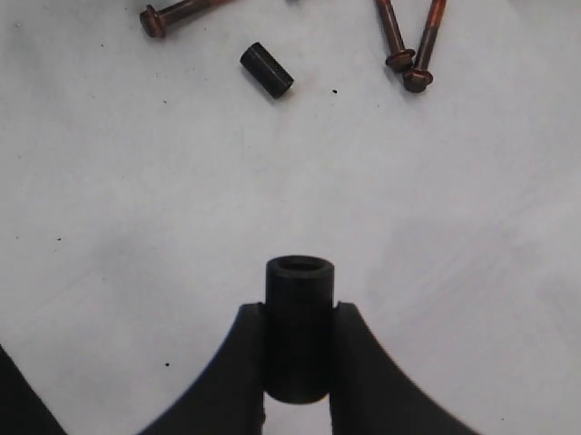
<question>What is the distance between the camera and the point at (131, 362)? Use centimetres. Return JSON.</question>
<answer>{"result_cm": 28}</answer>
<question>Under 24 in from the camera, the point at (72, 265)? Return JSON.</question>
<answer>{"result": true}</answer>
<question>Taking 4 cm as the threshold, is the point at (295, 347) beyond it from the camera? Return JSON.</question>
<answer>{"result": true}</answer>
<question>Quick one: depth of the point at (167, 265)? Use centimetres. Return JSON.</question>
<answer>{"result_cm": 29}</answer>
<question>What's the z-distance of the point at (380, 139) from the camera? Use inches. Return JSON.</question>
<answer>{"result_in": 13}</answer>
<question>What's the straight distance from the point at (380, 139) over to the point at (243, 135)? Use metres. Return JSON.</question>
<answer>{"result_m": 0.10}</answer>
